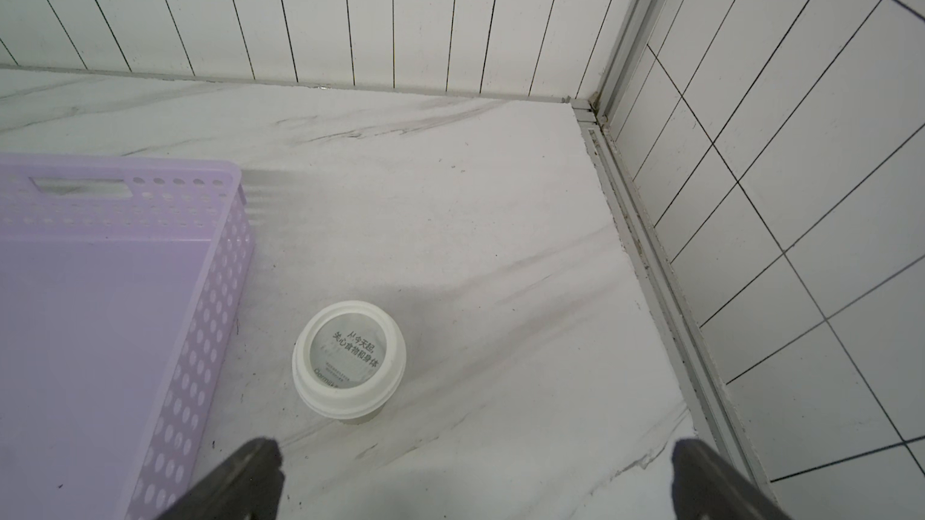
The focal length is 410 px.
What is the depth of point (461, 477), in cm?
29.4
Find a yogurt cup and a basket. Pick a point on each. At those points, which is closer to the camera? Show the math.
Yogurt cup: pixel (348, 361), depth ~ 26.9 cm
Basket: pixel (78, 263), depth ~ 34.8 cm
Comparison: 26.9 < 34.8
Answer: yogurt cup
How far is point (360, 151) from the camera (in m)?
0.48
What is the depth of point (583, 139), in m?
0.58
